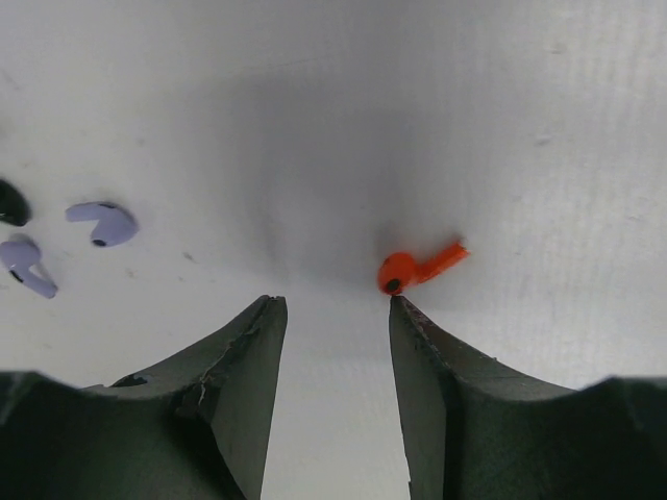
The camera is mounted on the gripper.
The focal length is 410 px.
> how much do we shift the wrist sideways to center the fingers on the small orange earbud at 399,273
0.9 inches to the right
